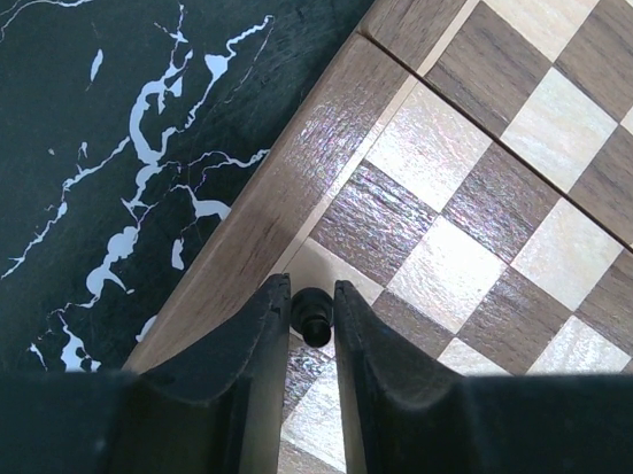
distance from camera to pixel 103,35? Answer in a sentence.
From the viewpoint of this photo, pixel 103,35 is 16.2 cm away.
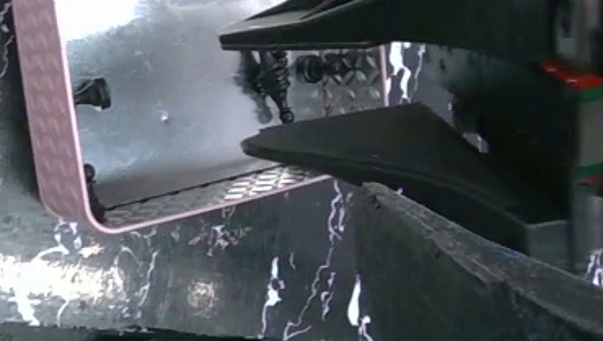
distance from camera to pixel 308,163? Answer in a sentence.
From the viewpoint of this photo, pixel 308,163 is 26.9 cm away.
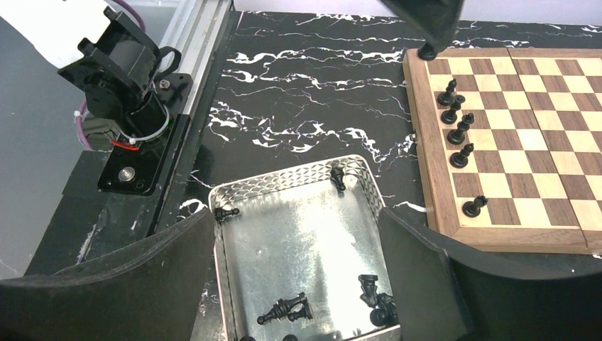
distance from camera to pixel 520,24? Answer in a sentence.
From the viewpoint of this photo, pixel 520,24 is 49.9 cm away.
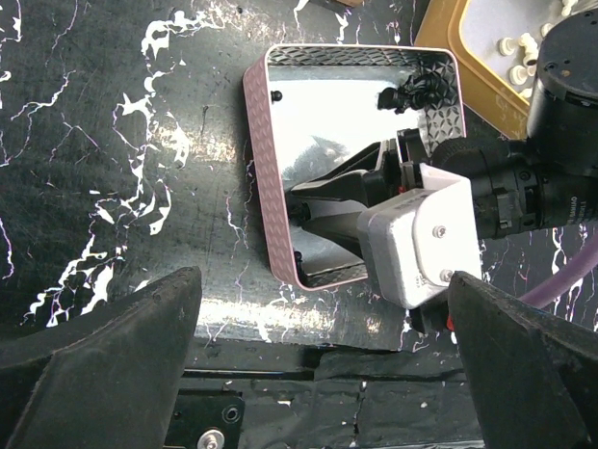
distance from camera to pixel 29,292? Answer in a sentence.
From the viewpoint of this photo, pixel 29,292 is 27.4 cm away.
